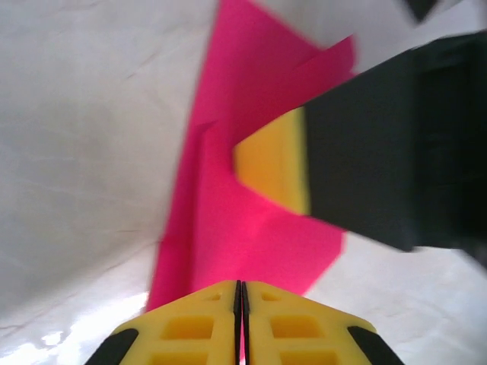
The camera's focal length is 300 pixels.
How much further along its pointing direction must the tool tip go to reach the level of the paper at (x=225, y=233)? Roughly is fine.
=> Close to 4 cm.
